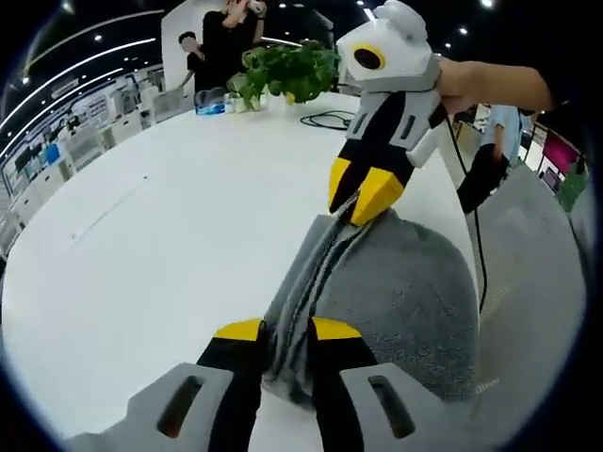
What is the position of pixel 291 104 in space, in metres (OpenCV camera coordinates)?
(-0.016, -0.428, 0.589)

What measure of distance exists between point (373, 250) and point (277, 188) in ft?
0.590

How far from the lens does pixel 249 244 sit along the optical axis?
0.212 meters

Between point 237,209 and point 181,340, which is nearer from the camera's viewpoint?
point 181,340

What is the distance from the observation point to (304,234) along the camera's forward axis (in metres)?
0.227

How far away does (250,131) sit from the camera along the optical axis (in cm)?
49.4

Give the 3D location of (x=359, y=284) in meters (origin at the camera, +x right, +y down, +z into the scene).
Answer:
(0.045, 0.040, 0.134)

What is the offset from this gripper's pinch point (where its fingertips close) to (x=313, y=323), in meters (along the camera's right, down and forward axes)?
(0.012, 0.002, -0.022)

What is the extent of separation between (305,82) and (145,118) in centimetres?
248.0

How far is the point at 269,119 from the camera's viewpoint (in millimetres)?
592

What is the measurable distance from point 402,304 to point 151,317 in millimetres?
216

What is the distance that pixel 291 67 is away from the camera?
18.58 inches

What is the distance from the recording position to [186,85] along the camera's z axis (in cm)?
200.0

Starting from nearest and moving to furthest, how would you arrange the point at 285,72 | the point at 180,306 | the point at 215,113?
the point at 180,306
the point at 285,72
the point at 215,113

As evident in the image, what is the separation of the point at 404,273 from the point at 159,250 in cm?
25.4

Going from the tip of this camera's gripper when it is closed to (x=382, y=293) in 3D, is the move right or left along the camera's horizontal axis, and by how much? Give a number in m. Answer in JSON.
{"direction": "right", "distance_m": 0.063}

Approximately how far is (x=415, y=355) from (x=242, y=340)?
106 millimetres

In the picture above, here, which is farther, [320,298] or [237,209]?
[237,209]

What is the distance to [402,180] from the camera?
13.7 cm

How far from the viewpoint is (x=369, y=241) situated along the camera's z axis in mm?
164

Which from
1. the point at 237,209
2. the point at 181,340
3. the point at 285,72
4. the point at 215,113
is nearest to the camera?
the point at 181,340

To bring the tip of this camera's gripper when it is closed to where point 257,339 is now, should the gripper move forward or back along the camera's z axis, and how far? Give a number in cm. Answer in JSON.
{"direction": "back", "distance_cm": 3.8}

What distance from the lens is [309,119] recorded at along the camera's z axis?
1.955 feet

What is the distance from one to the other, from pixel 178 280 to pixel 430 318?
22.4cm

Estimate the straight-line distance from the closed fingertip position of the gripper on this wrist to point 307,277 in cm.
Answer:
2.3

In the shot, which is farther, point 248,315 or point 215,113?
point 215,113

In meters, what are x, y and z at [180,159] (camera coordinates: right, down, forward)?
(-0.257, -0.154, 0.371)
